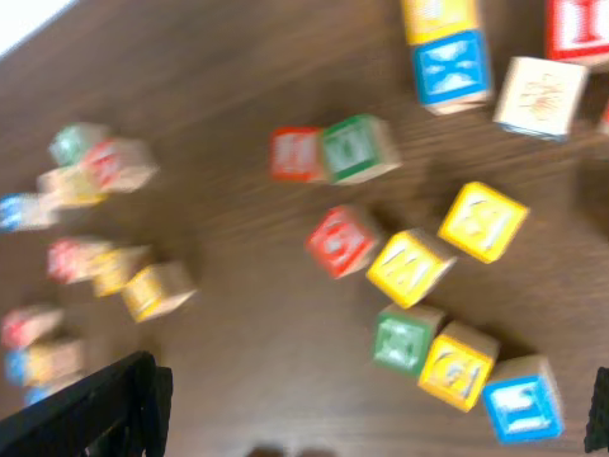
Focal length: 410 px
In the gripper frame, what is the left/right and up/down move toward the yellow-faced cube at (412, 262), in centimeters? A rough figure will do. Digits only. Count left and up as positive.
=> [-3, -4]
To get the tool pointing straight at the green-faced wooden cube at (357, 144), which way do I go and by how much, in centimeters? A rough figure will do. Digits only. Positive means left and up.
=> [0, 2]
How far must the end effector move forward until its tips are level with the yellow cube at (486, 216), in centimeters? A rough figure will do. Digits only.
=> 11
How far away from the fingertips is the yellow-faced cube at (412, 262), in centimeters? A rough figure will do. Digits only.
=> 13
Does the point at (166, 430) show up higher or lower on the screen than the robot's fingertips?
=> lower
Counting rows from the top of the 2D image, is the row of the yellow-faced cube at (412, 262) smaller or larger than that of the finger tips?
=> smaller
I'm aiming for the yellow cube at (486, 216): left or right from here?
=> right
